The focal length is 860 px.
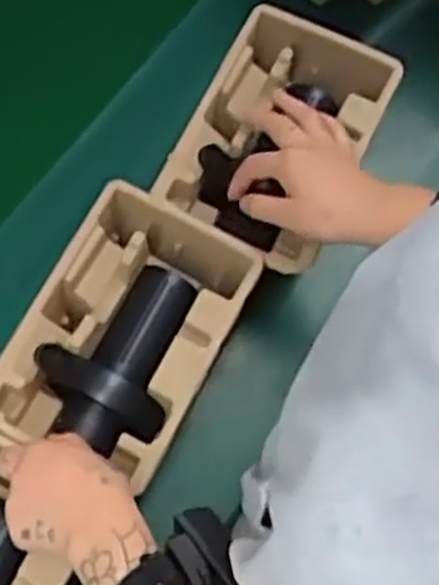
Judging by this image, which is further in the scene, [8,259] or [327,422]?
[8,259]

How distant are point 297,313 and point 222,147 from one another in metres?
0.207

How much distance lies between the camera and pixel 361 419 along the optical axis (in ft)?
1.166

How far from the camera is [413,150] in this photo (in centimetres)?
89.4

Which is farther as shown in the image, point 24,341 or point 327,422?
point 24,341

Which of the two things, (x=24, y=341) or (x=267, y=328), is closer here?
(x=24, y=341)

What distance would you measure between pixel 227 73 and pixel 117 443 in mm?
329

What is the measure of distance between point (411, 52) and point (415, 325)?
1.895 ft

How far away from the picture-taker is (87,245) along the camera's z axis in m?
0.689

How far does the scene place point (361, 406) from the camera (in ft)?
1.196

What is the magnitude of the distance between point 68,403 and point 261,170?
0.787ft

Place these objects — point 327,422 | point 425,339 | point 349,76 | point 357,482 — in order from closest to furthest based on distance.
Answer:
point 357,482 → point 425,339 → point 327,422 → point 349,76

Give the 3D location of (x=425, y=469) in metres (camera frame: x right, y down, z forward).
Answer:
(0.068, 0.059, 0.291)

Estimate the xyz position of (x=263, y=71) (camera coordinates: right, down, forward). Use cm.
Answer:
(3.8, -19.7, 78.1)

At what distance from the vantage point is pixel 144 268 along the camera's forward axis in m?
0.721

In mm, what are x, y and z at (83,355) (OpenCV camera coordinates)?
(-109, 51, 680)

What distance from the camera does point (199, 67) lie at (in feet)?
2.844

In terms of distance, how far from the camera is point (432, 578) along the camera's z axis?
10.31 inches

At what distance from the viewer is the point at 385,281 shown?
38.5cm

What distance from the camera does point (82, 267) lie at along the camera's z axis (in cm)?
69.1

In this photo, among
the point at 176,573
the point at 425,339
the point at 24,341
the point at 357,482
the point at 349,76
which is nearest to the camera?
the point at 357,482

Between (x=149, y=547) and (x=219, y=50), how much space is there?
1.759 ft

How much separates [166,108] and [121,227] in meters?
0.194
